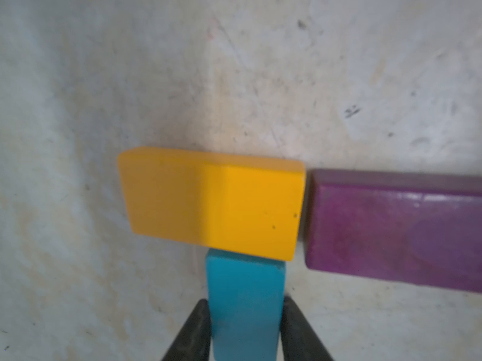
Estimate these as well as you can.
| TCP correction for the orange-yellow rectangular block seen at (217,201) (cm; positive means right and down) | [-0.6, -5.8] |
| end effector lateral offset to the purple block seen at (430,229) (cm; use signs: + is right) | 5.0 |
| measured fingertip distance to the teal block seen at (245,280) (cm) | 3.2 |
| TCP vertical move in camera frame for the purple block seen at (430,229) | up |
